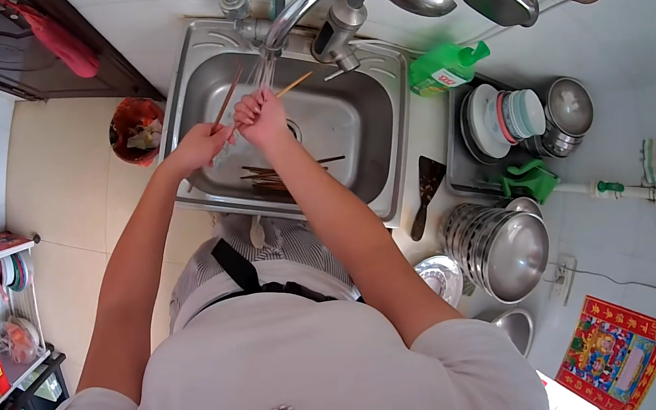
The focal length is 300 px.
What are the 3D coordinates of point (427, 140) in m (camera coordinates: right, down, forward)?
(0.255, -0.159, 0.723)

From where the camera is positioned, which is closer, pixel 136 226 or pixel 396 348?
pixel 396 348

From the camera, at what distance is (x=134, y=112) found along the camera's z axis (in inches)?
39.61

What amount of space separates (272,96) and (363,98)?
322 millimetres

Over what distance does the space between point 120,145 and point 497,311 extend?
1453 millimetres

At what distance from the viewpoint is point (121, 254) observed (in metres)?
0.305

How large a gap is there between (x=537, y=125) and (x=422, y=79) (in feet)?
1.086

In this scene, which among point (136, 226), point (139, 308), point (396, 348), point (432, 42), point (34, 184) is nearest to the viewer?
point (396, 348)

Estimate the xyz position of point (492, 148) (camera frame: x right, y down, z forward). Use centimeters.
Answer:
(44.2, -14.1, 70.9)

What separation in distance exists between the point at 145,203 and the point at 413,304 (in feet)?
1.114

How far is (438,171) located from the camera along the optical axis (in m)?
0.745

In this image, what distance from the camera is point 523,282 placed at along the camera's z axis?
498mm

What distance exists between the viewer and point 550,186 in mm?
752

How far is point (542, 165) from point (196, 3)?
1.043 meters

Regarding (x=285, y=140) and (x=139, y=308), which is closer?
(x=139, y=308)

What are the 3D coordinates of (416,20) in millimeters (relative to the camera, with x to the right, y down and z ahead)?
(184, -350, 490)

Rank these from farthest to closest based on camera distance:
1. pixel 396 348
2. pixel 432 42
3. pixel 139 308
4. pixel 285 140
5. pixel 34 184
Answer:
pixel 34 184 → pixel 432 42 → pixel 285 140 → pixel 139 308 → pixel 396 348

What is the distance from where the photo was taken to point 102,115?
1106 millimetres

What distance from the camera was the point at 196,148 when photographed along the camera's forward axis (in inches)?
15.29

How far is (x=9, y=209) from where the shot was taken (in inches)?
39.58

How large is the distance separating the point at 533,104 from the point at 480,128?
0.168m

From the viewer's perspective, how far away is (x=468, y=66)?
53.1 cm
